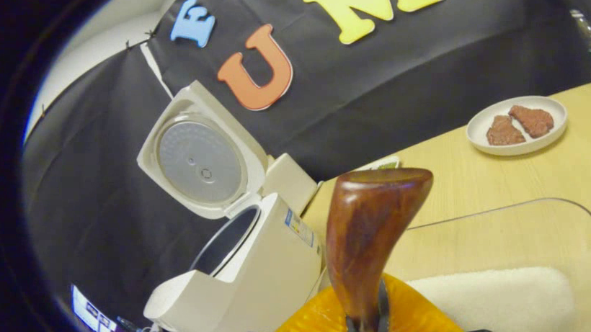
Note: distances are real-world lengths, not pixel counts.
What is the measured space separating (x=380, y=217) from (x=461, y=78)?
24.22 inches

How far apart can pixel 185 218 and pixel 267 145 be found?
0.55 meters

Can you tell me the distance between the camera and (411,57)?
498mm

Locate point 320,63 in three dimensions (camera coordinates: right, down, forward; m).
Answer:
(0.051, -0.340, 0.611)

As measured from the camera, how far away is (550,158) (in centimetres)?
18.5

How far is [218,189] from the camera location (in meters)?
0.42

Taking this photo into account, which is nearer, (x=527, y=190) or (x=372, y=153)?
(x=527, y=190)

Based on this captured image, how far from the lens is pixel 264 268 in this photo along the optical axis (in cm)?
23.1

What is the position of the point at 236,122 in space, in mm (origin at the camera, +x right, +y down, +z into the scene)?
(-95, -77, 351)

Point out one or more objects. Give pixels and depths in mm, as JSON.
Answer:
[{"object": "wooden spoon", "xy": [369, 240], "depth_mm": 70}, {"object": "plate", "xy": [517, 128], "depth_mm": 280}]

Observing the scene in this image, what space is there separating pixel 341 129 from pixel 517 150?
0.49 meters

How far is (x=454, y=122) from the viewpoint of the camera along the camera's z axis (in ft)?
1.70

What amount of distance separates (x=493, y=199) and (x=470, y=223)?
0.189 ft

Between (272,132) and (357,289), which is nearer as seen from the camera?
(357,289)

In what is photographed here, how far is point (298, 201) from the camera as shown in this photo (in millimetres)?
655

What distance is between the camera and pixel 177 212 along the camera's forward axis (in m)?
0.94

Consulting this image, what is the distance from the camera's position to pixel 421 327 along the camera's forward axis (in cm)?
6.2

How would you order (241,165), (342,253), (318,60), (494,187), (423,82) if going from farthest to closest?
(318,60), (423,82), (241,165), (494,187), (342,253)
